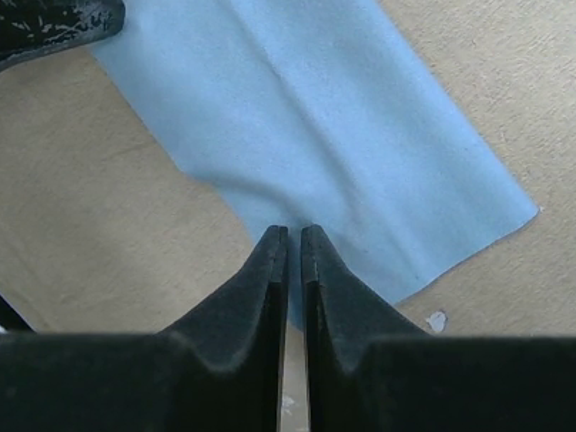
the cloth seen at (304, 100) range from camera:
0.146 m.
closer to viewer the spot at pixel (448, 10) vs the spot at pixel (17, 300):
The spot at pixel (448, 10).
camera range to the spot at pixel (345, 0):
0.138 m.
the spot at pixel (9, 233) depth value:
0.174 m.
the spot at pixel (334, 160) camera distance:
0.148 m.
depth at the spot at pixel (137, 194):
0.162 m.
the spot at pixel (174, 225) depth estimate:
0.162 m.
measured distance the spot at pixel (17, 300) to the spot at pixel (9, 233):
0.022 m.
